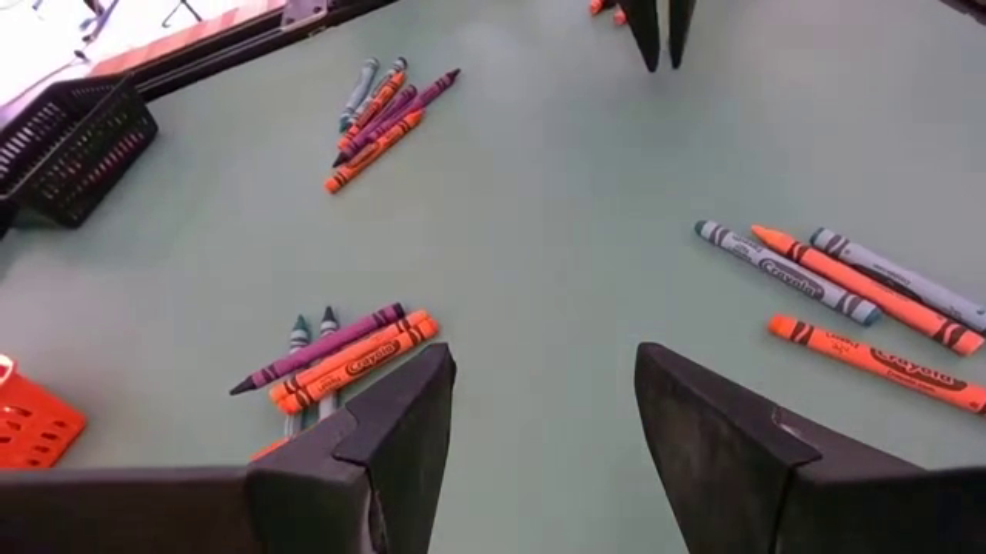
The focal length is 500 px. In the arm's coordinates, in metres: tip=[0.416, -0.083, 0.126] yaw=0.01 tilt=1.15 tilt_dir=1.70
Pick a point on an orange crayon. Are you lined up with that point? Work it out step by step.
Orange crayon: pixel (949, 333)
Where the gripper would land if lowered vertically: (606, 533)
Gap right in the picture ≈ 0.141 m
Gap up in the picture ≈ 0.055 m
Picture right, in the arm's axes = (cos(yaw), sin(yaw)) = (cos(0.01), sin(0.01)) = (1.000, 0.010)
Picture up, in the arm's axes = (-sin(yaw), cos(yaw)) = (-0.010, 1.000)
Move = gap right × picture right + gap up × picture up = 0.141 × (1.000, 0.010) + 0.055 × (-0.010, 1.000) = (0.140, 0.056) m
Goal = tip + move = (0.416, -0.083) + (0.140, 0.056) = (0.556, -0.027) m
Distance to move = √(0.140² + 0.056²) = 0.151 m
Lined up (within 0.02 m)? 0.151 ≥ 0.02, so no
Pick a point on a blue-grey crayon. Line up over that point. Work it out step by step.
Blue-grey crayon: pixel (817, 287)
Where the gripper would land if lowered vertically: (606, 533)
Gap right in the picture ≈ 0.106 m
Gap up in the picture ≈ 0.084 m
Picture right, in the arm's axes = (cos(yaw), sin(yaw)) = (cos(0.01), sin(0.01)) = (1.000, 0.010)
Picture up, in the arm's axes = (-sin(yaw), cos(yaw)) = (-0.010, 1.000)
Move = gap right × picture right + gap up × picture up = 0.106 × (1.000, 0.010) + 0.084 × (-0.010, 1.000) = (0.105, 0.085) m
Goal = tip + move = (0.416, -0.083) + (0.105, 0.085) = (0.521, 0.002) m
Distance to move = √(0.105² + 0.085²) = 0.135 m
Already lined up (within 0.02 m)? 0.135 ≥ 0.02, so no
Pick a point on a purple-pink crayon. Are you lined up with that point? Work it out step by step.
Purple-pink crayon: pixel (389, 314)
Where the gripper would land if lowered vertically: (606, 533)
Gap right in the picture ≈ -0.095 m
Gap up in the picture ≈ 0.112 m
Picture right, in the arm's axes = (cos(yaw), sin(yaw)) = (cos(0.01), sin(0.01)) = (1.000, 0.010)
Picture up, in the arm's axes = (-sin(yaw), cos(yaw)) = (-0.010, 1.000)
Move = gap right × picture right + gap up × picture up = -0.095 × (1.000, 0.010) + 0.112 × (-0.010, 1.000) = (-0.096, 0.111) m
Goal = tip + move = (0.416, -0.083) + (-0.096, 0.111) = (0.320, 0.028) m
Distance to move = √((-0.096)² + 0.111²) = 0.147 m
Lined up (within 0.02 m)? 0.147 ≥ 0.02, so no
